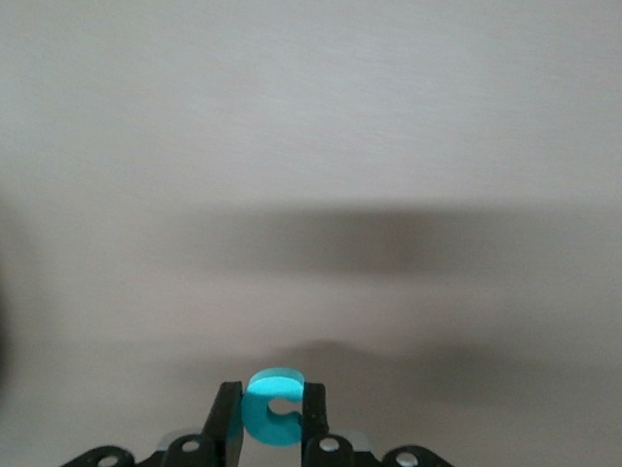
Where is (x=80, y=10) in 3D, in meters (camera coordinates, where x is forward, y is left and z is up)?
(0.195, 0.100, 0.097)

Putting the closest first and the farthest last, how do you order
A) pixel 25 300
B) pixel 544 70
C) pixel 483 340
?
pixel 544 70 < pixel 483 340 < pixel 25 300

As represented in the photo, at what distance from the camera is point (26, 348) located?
22.4cm

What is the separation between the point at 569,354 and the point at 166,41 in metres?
0.218

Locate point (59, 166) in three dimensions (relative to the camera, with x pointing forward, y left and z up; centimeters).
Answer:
(20.8, 11.7, 3.1)

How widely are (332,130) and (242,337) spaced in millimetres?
103

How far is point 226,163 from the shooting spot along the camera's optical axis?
0.653 feet

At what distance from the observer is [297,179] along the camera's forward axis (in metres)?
0.197

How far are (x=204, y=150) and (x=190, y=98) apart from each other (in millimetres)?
23

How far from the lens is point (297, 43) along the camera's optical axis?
0.188m

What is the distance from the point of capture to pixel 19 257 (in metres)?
0.217

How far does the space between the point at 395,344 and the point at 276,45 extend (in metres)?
0.139

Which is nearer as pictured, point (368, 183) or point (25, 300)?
point (368, 183)

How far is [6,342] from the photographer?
22.3 centimetres

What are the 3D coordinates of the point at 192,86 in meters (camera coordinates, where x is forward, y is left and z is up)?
(0.195, 0.051, 0.063)

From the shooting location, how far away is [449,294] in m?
0.198

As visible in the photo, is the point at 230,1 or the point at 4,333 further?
the point at 4,333

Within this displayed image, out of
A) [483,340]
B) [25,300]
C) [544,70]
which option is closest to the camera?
[544,70]

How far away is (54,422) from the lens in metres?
0.230

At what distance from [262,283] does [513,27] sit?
0.146 meters

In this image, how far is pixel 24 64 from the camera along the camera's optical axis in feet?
0.662

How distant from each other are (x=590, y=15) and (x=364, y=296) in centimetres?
14.0

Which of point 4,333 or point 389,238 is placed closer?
point 389,238
